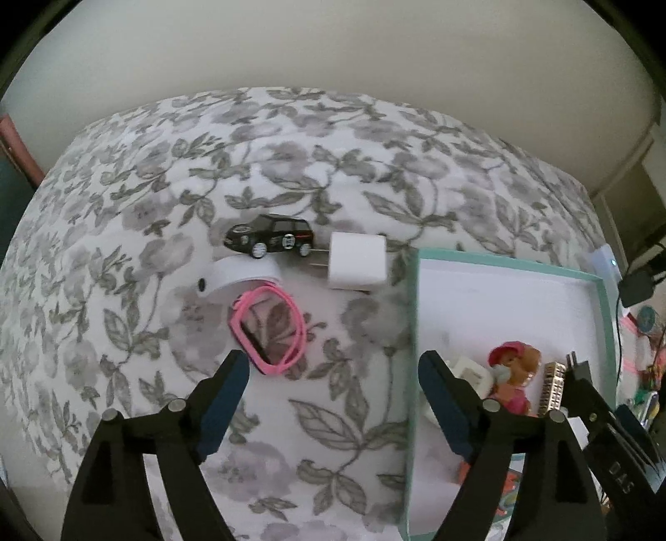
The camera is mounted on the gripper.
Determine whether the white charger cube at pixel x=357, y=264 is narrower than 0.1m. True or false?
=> true
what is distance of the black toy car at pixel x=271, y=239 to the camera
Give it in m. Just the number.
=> 0.17
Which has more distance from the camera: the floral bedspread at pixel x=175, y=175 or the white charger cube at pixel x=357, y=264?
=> floral bedspread
